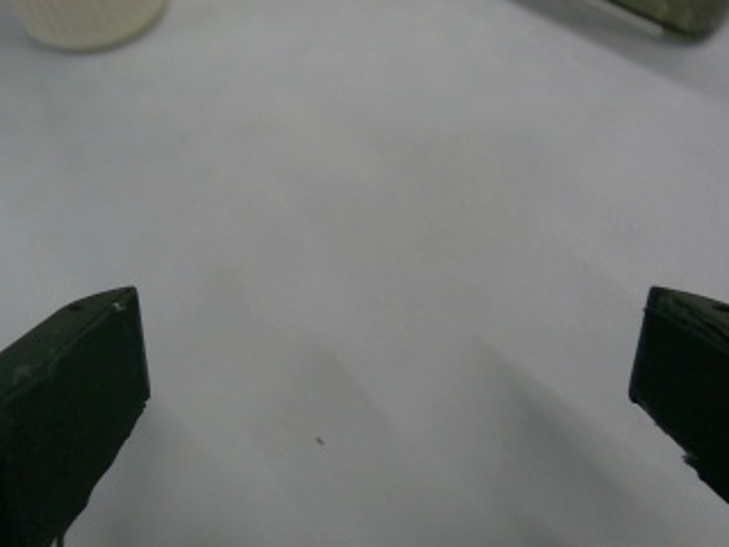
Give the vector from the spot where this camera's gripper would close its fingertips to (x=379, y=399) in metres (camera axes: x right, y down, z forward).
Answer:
(0.000, 0.024, 0.008)

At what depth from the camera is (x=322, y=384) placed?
4.83 inches

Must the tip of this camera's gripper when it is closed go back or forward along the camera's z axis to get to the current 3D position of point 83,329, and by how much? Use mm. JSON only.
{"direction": "back", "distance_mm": 44}

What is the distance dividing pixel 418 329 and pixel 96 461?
0.081 meters

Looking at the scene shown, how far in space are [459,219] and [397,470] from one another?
72 millimetres

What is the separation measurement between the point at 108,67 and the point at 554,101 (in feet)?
0.524

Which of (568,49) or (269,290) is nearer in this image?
(269,290)

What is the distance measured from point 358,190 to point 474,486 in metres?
0.087

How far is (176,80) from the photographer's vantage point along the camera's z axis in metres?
0.174

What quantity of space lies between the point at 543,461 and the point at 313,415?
0.054 m

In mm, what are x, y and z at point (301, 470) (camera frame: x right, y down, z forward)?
(-14, 45, 113)

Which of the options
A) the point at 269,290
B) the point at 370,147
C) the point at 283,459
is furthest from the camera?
the point at 370,147

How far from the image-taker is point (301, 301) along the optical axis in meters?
0.133

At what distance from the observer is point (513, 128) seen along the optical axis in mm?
163

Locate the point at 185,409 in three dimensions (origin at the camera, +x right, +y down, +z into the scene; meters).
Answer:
(-0.044, 0.033, 0.119)

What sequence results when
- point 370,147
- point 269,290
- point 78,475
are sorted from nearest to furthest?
point 78,475
point 269,290
point 370,147

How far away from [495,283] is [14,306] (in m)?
0.132

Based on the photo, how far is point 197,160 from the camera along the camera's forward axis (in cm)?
15.6

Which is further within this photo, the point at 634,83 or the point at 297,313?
the point at 634,83

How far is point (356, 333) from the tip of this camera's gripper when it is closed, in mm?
20

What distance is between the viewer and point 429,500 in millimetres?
111

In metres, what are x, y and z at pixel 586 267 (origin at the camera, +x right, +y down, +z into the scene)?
(0.061, -0.002, 0.139)

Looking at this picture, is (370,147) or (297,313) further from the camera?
(370,147)

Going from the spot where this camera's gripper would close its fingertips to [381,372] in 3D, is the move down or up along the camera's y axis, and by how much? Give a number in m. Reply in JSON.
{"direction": "down", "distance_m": 0.018}

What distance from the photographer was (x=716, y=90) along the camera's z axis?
17.2 cm

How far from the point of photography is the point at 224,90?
171mm

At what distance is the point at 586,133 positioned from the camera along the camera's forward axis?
162mm
